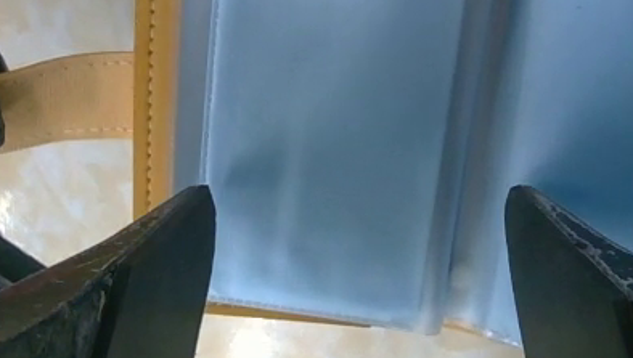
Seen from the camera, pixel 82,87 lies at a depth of 154 millimetres.
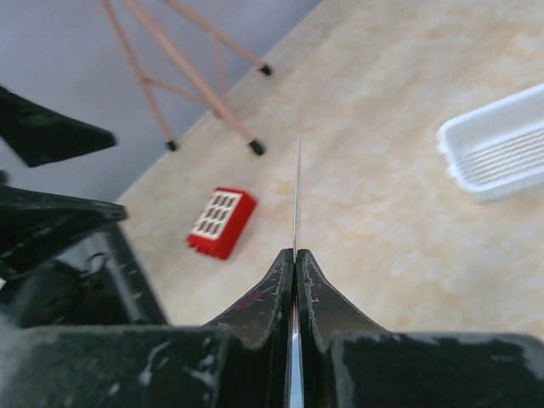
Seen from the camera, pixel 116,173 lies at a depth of 795 millimetres.
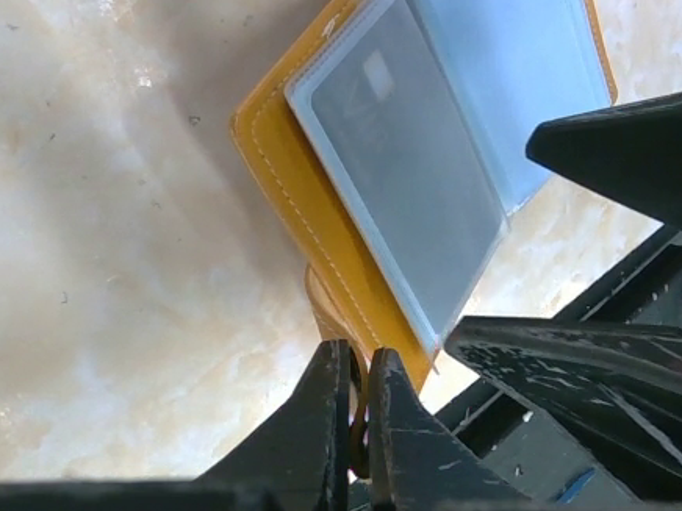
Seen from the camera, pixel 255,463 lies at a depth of 82 millimetres.
